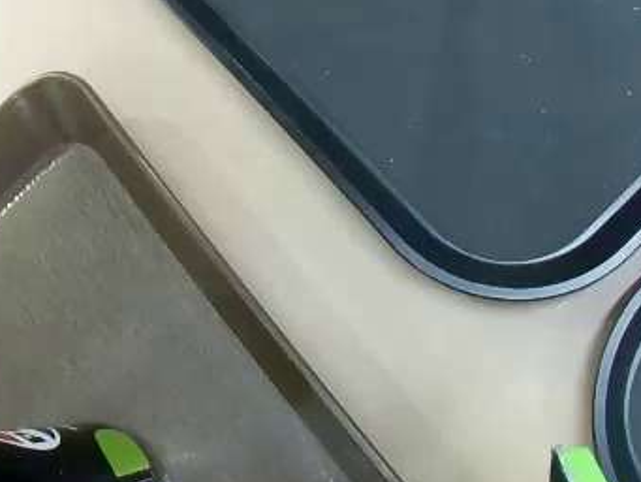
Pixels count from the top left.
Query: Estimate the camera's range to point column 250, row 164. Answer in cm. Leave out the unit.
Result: 26.4
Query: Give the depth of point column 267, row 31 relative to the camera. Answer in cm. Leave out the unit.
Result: 27.0
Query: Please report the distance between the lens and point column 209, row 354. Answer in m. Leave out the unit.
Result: 0.250
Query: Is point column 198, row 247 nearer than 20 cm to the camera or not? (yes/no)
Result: No.
